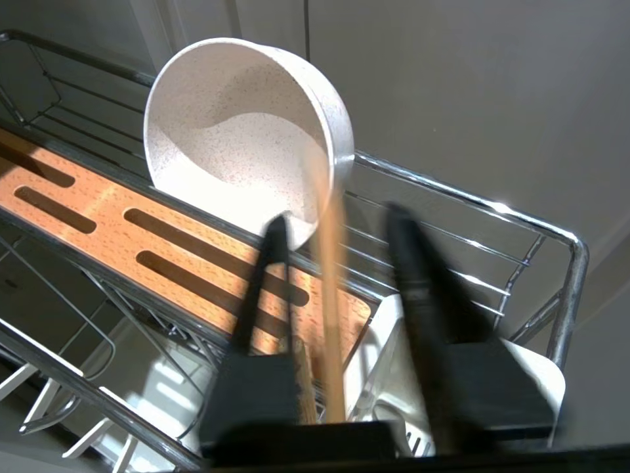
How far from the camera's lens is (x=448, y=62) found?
29.5cm

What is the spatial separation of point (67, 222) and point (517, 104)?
28.6cm

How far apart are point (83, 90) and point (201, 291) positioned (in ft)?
0.890

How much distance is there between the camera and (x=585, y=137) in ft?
0.926

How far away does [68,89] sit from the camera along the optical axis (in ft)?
1.219

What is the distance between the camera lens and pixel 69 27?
13.50 inches

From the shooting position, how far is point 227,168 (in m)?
0.286

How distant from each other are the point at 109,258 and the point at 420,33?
9.46 inches

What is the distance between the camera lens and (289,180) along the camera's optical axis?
27.2 cm

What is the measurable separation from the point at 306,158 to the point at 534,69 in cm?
15.4

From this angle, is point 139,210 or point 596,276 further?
point 596,276

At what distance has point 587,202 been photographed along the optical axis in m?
0.316

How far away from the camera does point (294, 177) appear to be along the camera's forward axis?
27.0 cm

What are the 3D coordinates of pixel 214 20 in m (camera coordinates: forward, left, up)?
(0.355, 0.084, 0.178)

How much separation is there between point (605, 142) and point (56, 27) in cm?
42.1

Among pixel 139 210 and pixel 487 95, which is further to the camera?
pixel 487 95

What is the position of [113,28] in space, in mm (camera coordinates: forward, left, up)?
(321, 151, 155)

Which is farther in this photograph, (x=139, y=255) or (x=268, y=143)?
(x=268, y=143)

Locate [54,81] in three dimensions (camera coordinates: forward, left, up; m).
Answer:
(0.373, 0.227, 0.135)

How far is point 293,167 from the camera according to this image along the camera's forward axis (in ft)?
0.879

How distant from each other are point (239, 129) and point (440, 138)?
0.542 ft
